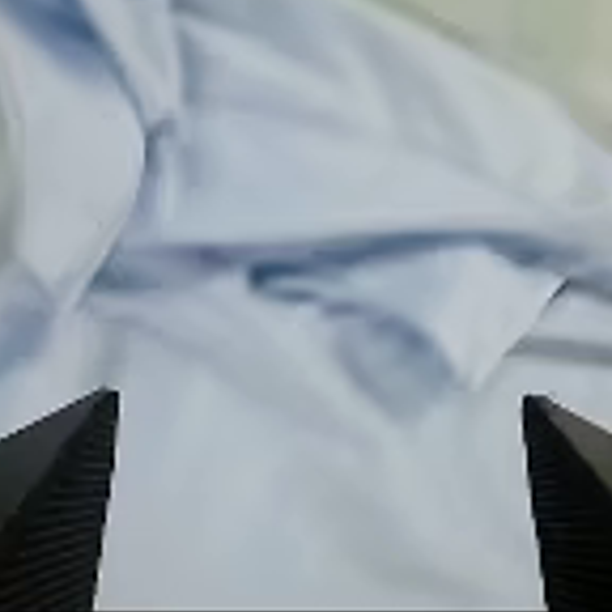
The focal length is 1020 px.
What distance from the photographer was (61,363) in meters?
0.337

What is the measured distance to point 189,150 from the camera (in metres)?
0.346

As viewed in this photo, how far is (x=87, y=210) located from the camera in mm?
325

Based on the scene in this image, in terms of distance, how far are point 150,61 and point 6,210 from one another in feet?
0.215

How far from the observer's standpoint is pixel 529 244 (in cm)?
40.2

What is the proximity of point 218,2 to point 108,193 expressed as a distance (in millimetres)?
74

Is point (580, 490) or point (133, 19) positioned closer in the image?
point (580, 490)

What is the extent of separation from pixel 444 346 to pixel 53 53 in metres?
0.178

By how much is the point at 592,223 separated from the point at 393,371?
10.2 cm

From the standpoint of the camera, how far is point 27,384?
0.332m

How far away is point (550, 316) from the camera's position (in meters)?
0.409

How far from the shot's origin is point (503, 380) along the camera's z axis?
403 mm

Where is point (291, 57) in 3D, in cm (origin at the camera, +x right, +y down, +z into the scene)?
(-0.5, -8.5, 34.7)

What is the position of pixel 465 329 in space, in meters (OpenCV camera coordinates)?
(0.062, 0.009, 0.395)

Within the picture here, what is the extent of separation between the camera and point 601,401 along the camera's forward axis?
0.421m

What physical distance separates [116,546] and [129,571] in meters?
0.010

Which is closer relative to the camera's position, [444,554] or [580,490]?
[580,490]

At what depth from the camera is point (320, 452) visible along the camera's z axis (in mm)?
375

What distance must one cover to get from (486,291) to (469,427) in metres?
0.053

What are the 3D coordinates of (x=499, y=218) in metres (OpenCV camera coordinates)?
(0.076, -0.034, 0.398)

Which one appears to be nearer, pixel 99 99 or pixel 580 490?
pixel 580 490
